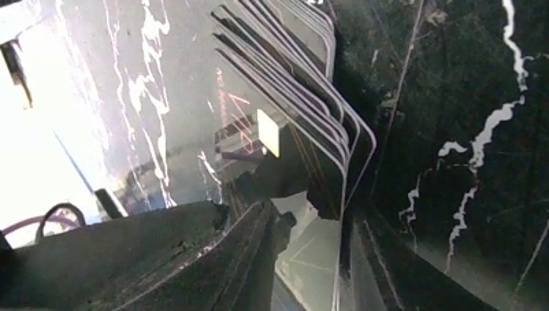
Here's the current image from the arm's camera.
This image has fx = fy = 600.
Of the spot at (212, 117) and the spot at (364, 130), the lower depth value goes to the spot at (364, 130).
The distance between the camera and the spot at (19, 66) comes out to 67.3 centimetres.
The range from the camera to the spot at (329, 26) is 12.7 centimetres.
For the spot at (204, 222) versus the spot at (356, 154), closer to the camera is the spot at (356, 154).
